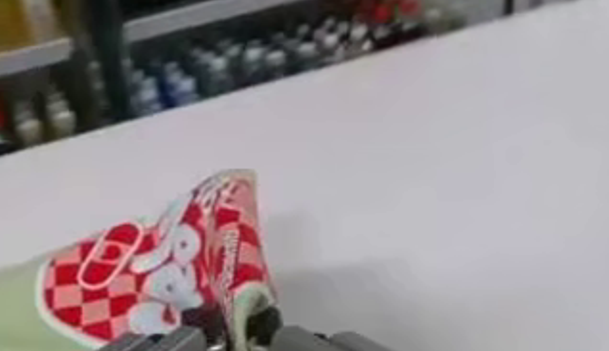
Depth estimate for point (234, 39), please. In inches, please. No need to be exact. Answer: The camera is 61 in from point (234, 39).
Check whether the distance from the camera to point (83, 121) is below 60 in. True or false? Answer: True.
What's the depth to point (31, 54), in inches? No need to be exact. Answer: That's 43 in.
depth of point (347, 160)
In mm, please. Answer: Depth: 455 mm.
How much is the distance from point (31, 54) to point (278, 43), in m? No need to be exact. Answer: About 0.61 m.
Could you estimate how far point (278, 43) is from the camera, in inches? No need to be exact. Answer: 59 in from the camera.
